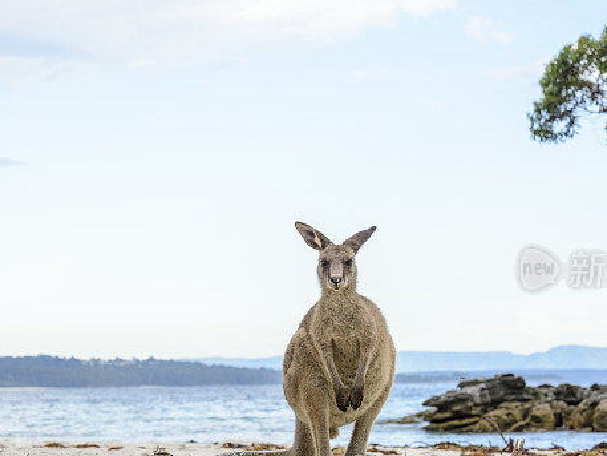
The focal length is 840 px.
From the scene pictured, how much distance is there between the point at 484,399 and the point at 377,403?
14.3m

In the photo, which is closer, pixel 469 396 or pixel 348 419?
pixel 348 419

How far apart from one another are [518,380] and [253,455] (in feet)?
50.9

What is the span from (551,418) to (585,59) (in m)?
7.74

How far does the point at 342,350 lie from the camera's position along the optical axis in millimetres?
6272

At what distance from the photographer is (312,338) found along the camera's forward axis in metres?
6.24

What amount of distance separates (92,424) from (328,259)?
68.7 ft

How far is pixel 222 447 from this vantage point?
8.76m

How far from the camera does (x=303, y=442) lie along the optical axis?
6529mm

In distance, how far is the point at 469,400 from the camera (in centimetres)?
2000

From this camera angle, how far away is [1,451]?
7.53 m

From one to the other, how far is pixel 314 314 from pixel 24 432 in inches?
640

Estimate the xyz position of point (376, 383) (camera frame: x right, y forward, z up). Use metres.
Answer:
(0.56, 6.38, -1.19)

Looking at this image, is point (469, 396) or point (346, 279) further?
point (469, 396)

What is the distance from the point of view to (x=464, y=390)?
21.2 m

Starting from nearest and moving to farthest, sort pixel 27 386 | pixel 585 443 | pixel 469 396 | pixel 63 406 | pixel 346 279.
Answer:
pixel 346 279
pixel 585 443
pixel 469 396
pixel 63 406
pixel 27 386

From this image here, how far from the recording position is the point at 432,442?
15.2 metres

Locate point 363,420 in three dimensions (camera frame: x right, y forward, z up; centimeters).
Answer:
(48, 665, -154)

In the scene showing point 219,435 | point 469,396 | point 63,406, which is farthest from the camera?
point 63,406

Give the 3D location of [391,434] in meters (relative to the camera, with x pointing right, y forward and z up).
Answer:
(1.92, 18.17, -4.51)

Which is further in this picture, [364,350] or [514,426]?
[514,426]

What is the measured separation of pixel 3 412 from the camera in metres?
35.6

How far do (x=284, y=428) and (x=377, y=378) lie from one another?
13.0 meters
